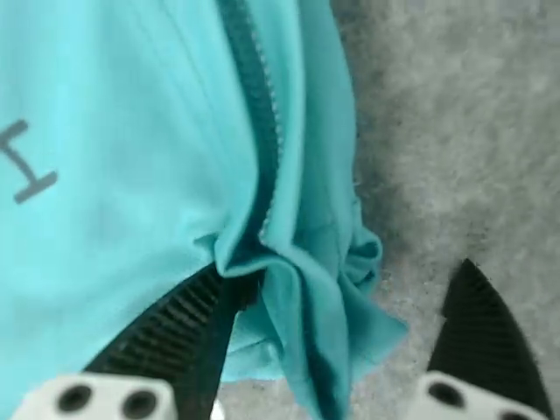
From where the picture was taken, pixel (152, 337) is about 90 mm away.
Pixel (480, 213) appears at a camera distance of 109 mm.
The distance between the lens and pixel (490, 122) is 96 mm.
